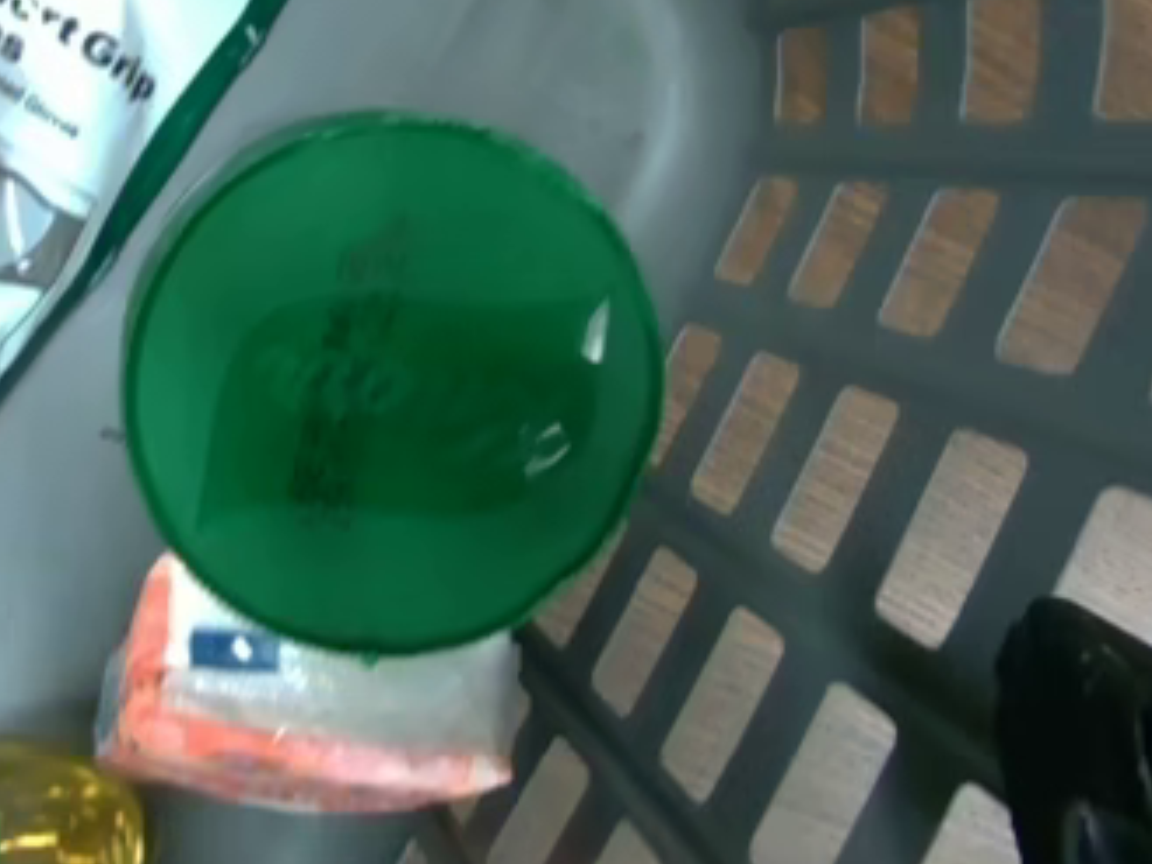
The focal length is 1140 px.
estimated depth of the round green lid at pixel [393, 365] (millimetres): 130
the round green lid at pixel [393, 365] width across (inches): 2.5
